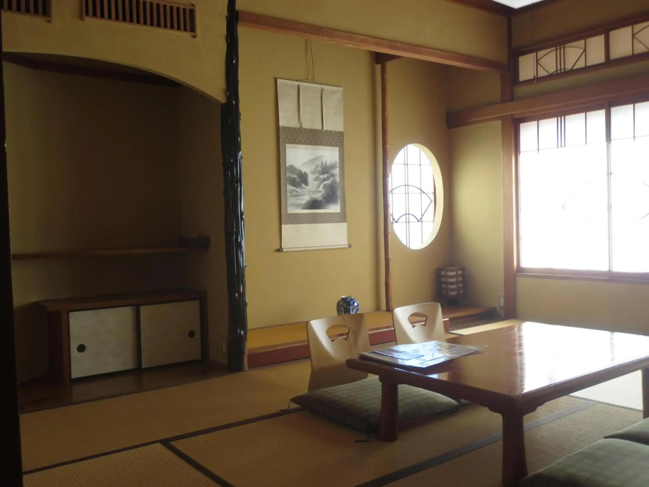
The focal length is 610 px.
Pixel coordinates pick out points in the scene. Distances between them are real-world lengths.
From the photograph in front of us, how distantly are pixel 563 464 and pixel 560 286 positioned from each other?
4.33 meters

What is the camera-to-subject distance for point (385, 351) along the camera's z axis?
10.00 feet

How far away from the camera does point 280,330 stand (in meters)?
5.54

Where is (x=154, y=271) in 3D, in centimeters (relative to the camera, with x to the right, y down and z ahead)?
(-149, 25, 531)

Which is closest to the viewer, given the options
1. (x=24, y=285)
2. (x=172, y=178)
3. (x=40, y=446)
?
(x=40, y=446)

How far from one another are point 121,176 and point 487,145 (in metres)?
3.97

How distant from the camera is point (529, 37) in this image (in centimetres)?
640

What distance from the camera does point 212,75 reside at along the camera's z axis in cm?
444

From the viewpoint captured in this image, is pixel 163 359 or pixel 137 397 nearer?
pixel 137 397

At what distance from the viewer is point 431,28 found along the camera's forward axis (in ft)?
18.5

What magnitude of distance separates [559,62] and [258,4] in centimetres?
329

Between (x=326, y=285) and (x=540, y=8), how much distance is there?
364cm

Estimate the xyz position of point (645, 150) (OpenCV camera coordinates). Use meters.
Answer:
(2.93, -0.84, 5.52)

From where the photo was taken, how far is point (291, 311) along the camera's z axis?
5883mm

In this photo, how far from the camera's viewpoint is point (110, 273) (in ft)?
16.6

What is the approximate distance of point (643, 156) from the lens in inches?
218

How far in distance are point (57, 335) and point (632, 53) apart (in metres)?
5.46

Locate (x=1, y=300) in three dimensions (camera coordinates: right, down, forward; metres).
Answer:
(-0.37, 0.07, 0.69)

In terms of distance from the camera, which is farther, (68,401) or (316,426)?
(68,401)

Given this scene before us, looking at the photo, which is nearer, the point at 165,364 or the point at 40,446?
the point at 40,446

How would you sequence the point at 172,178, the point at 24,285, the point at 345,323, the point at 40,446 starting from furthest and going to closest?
the point at 172,178 > the point at 24,285 > the point at 345,323 > the point at 40,446

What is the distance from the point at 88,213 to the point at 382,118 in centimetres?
320

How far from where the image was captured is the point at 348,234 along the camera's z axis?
6.32 metres
